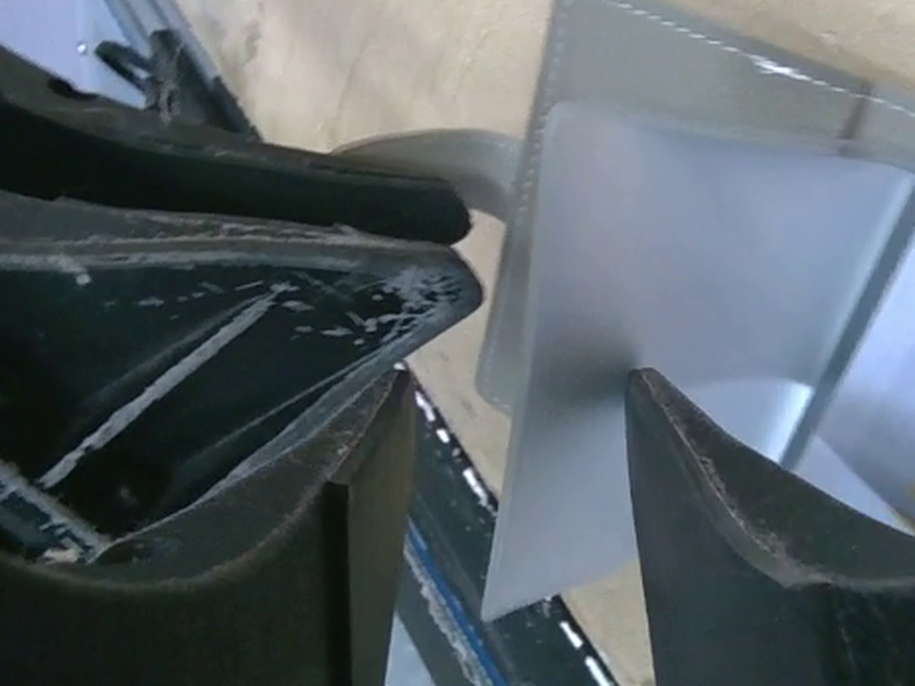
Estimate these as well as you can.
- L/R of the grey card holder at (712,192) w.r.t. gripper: Right.
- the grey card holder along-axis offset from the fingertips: 1 centimeter.
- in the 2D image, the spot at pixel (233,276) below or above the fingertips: Above.
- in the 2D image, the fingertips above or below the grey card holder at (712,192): Below.
